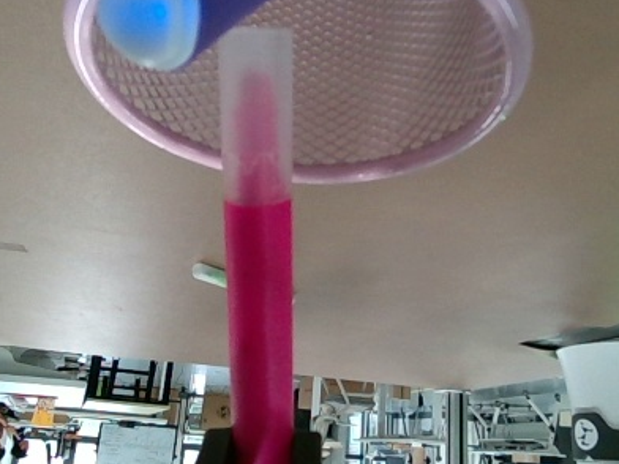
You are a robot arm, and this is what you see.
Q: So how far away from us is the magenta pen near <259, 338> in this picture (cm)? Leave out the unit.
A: 12.9
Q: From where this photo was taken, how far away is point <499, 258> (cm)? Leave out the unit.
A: 50.5
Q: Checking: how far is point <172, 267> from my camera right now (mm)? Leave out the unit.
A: 588
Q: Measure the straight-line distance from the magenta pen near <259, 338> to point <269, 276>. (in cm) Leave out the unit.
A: 1.4
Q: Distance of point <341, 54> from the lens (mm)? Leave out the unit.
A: 164
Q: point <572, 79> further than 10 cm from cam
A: yes
